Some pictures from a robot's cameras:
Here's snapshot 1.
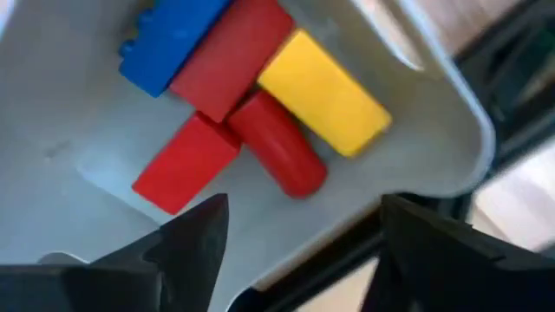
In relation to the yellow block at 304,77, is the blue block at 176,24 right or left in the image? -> left
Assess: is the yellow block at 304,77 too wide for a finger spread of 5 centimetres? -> no
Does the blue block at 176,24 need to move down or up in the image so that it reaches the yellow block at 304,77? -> down
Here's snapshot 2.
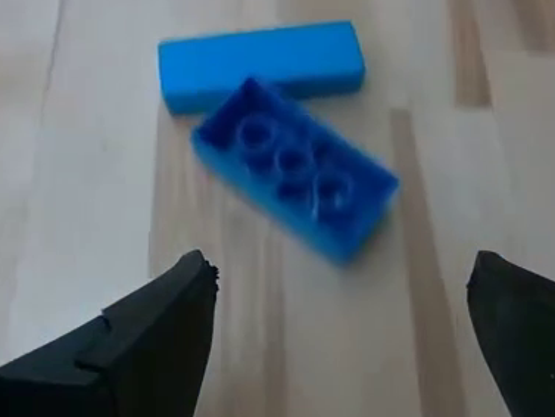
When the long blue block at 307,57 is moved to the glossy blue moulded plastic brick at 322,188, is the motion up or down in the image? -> down
